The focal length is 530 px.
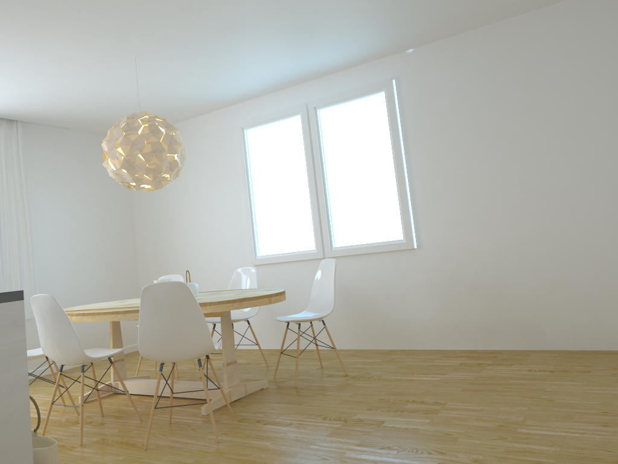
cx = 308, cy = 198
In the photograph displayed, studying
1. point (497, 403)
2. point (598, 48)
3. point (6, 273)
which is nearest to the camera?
point (497, 403)

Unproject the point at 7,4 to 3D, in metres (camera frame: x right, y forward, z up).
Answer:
(-1.87, 3.32, 1.20)

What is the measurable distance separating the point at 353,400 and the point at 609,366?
173cm

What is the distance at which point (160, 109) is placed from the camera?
586 cm

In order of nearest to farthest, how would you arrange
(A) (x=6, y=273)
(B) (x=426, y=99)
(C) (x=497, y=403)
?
1. (C) (x=497, y=403)
2. (B) (x=426, y=99)
3. (A) (x=6, y=273)

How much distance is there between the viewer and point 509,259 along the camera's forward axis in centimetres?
438

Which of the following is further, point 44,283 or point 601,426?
point 44,283

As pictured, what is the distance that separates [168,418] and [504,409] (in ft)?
6.86

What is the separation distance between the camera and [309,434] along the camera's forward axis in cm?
288

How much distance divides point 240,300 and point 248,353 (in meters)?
2.31

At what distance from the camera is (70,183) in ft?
20.4

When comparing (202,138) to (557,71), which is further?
(202,138)

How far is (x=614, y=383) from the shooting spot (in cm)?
317

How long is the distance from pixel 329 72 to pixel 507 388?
3.28m

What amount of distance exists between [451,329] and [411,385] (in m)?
1.15

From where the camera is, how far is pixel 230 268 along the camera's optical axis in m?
5.99

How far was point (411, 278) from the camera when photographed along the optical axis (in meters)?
4.83

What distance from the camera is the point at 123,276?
6.63 meters

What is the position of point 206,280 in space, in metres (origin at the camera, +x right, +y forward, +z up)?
(-1.18, 6.19, -0.95)

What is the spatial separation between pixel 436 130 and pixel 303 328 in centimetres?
238

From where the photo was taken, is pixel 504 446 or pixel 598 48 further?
pixel 598 48

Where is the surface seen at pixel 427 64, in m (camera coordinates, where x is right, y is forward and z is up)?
(1.07, 4.80, 1.20)

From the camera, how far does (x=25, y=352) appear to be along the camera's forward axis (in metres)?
2.12
